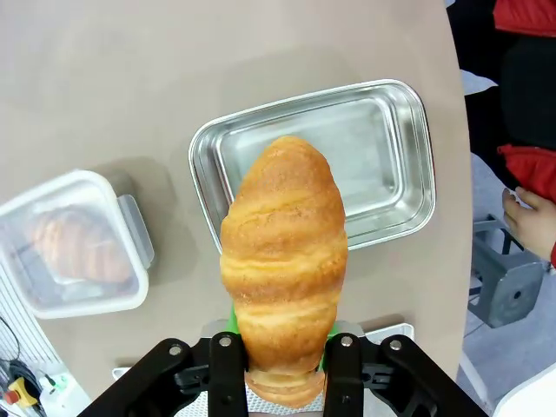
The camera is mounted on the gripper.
- I'm curious how wide the golden croissant @ (286, 261) is. [centimetres] Tell me briefly.
- Probably around 4.4 cm.
- I want to know how far the golden croissant @ (286, 261) is from the camera. [centimetres] Tell me briefly.
- 10.2 cm from the camera.
